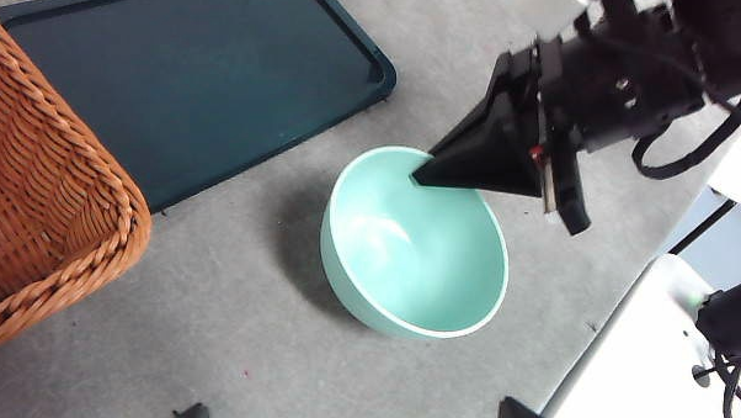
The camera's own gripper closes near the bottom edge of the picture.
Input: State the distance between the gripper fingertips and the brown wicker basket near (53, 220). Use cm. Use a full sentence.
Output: The Euclidean distance from the gripper fingertips to the brown wicker basket is 23.9 cm.
